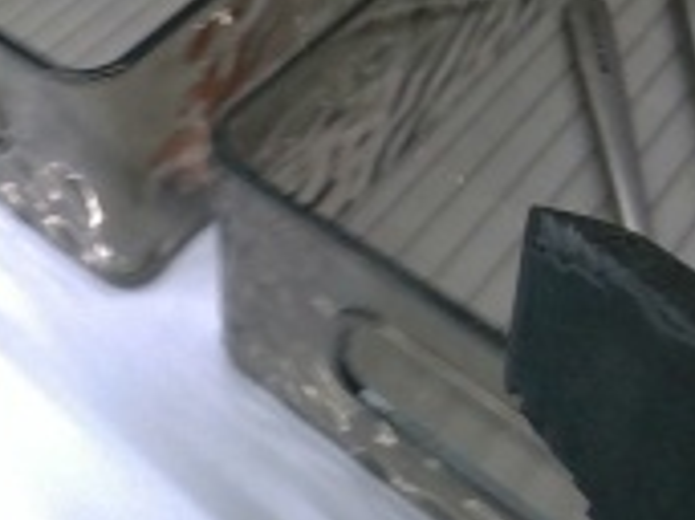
### Find the depth of point 62,318.
1. 8.4 inches 2. 16.9 inches 3. 69.0 inches 4. 34.2 inches
1

### From this vantage point, how far off is point 6,294?
1. 19.8 inches 2. 12.9 inches 3. 8.5 inches 4. 5.5 inches
3

### Is the camera more than 10 inches away from point 249,22?
1. No 2. Yes
1

### Tell me how far into the scene point 400,282 sits, measured from the camera.
1. 9.2 inches 2. 3.3 inches 3. 5.5 inches 4. 15.4 inches
3

### Which of these two is further from the camera: point 355,209, point 388,335?
1. point 388,335 2. point 355,209
2

### I'd like the distance from the camera to point 453,225.
1. 31.6 inches 2. 9.4 inches 3. 57.8 inches 4. 17.3 inches
2

